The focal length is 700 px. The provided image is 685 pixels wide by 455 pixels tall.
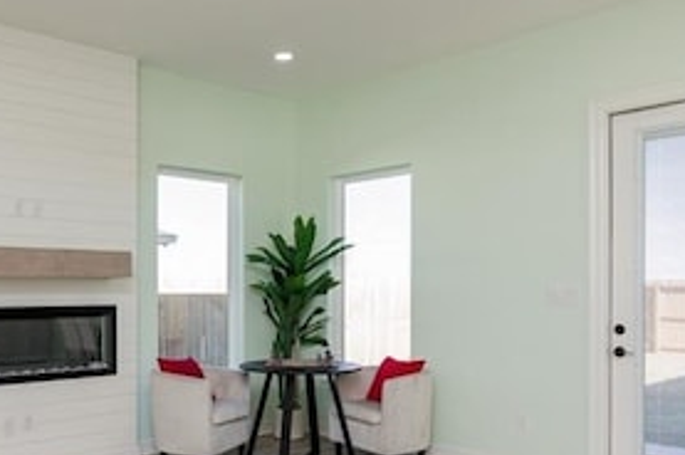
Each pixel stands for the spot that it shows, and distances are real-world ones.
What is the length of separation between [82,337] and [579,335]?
328 centimetres

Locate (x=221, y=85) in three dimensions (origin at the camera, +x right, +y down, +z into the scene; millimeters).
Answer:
(-1020, -1146, 5789)

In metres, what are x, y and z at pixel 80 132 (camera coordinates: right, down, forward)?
(-1.84, -0.66, 4.77)

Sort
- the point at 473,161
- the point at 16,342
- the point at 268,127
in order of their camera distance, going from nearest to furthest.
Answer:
1. the point at 16,342
2. the point at 473,161
3. the point at 268,127

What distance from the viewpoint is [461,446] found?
505 cm

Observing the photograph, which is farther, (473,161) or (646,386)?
(473,161)

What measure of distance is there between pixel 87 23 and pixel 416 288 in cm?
297

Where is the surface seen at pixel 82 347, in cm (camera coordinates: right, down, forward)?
(-184, 85, 471)

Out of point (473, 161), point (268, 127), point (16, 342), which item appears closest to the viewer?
point (16, 342)

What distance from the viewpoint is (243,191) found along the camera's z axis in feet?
19.5

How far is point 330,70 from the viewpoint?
5.59 m

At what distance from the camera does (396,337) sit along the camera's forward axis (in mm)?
5613

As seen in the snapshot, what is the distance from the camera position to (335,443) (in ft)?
17.7

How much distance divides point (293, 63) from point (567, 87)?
1.89 meters

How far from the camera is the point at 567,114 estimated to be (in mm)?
4761

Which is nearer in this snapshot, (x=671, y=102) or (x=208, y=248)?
(x=671, y=102)

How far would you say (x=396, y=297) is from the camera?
5641 mm

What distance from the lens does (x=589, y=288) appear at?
454cm

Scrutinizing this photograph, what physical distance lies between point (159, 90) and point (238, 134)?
801 mm

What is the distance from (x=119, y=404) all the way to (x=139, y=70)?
8.14 ft

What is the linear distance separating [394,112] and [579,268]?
188 cm

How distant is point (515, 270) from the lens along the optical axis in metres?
4.92

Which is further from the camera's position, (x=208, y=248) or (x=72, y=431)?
(x=208, y=248)
